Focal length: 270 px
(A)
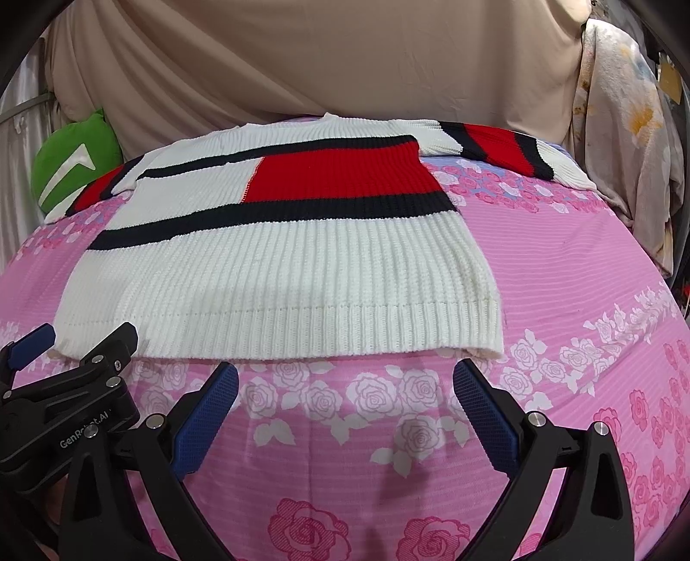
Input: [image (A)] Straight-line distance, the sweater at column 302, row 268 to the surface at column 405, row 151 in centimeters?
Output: Best guess: 26.3 cm.
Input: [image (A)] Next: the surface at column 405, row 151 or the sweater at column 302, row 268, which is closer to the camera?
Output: The sweater at column 302, row 268, I think.
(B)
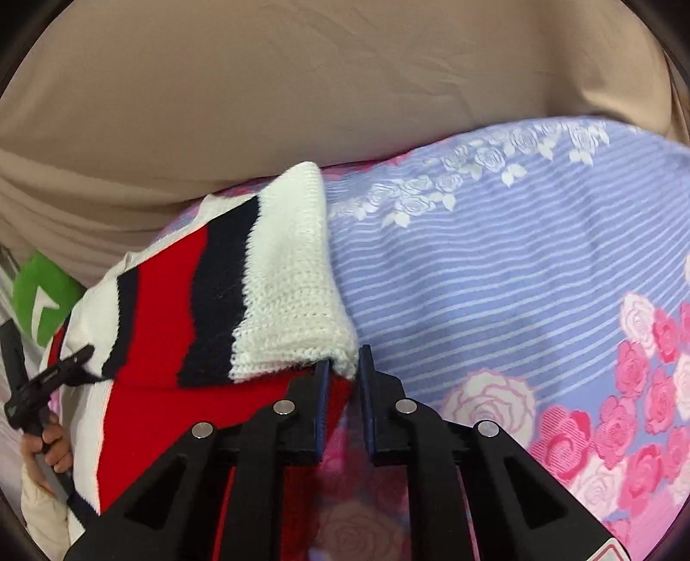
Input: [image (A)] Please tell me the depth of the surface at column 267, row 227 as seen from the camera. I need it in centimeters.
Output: Estimated at 23.1 cm.
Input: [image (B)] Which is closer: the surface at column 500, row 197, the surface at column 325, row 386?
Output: The surface at column 325, row 386 is nearer.
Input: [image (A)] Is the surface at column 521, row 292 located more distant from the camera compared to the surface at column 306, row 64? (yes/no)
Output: no
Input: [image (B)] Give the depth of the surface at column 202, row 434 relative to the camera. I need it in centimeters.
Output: Close to 6.4 cm.
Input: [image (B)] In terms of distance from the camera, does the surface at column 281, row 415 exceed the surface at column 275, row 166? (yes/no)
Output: no
